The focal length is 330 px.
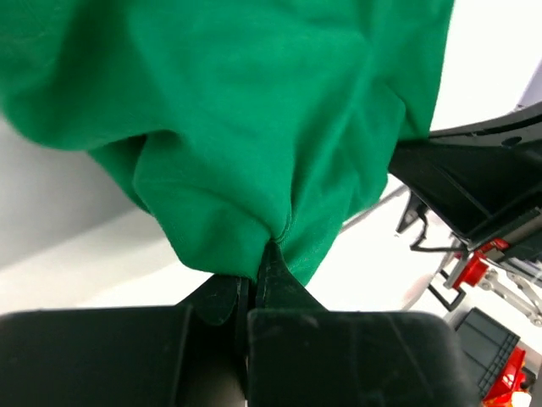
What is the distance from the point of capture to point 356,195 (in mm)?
194

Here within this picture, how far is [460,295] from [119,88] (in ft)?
6.853

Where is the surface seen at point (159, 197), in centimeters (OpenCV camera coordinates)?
(-4.0, -0.4, 11.8)

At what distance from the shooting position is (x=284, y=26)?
0.142 meters

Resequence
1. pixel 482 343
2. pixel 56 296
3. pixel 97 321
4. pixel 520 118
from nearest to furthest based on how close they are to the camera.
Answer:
pixel 97 321, pixel 56 296, pixel 520 118, pixel 482 343

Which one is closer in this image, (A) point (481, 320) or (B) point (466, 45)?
(B) point (466, 45)

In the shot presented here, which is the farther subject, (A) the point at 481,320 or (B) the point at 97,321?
(A) the point at 481,320

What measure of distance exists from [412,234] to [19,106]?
20.79 inches

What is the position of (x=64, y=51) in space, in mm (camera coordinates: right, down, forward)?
(-62, -47, 98)

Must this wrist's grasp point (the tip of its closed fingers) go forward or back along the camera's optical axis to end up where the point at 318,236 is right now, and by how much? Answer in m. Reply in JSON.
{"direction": "forward", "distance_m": 0.023}

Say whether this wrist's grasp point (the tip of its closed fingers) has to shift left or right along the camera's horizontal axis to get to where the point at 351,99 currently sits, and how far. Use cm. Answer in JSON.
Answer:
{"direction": "right", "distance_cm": 4.9}

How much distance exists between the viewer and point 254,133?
0.143m

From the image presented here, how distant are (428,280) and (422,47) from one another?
0.924 m

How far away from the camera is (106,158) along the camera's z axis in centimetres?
12.4

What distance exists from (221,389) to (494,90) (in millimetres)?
511

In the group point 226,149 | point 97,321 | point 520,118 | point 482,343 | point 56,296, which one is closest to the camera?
point 97,321

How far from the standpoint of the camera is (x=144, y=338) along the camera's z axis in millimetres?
32

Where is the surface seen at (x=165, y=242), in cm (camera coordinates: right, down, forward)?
(-5.7, 1.8, 17.4)

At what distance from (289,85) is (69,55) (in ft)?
0.291

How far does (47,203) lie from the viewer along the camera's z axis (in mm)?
122

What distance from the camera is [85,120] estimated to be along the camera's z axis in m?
0.106

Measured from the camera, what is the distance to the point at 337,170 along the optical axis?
0.183 metres

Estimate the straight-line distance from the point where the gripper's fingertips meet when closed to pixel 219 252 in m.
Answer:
0.033

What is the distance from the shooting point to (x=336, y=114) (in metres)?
0.176

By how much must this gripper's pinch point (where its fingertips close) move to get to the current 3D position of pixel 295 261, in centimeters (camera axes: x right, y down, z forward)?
(1.7, 1.0, 1.3)

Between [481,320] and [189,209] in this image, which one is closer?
[189,209]

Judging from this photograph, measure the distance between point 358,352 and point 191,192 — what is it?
9.7cm
